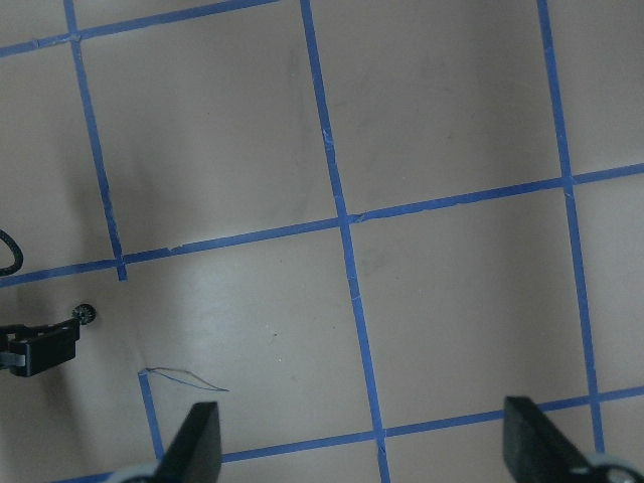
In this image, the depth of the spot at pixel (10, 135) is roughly 20 in.
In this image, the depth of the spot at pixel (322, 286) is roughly 20 in.
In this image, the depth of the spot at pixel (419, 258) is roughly 20 in.
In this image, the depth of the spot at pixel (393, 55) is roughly 19 in.
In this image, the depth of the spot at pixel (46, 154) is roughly 20 in.
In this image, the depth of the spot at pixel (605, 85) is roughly 19 in.
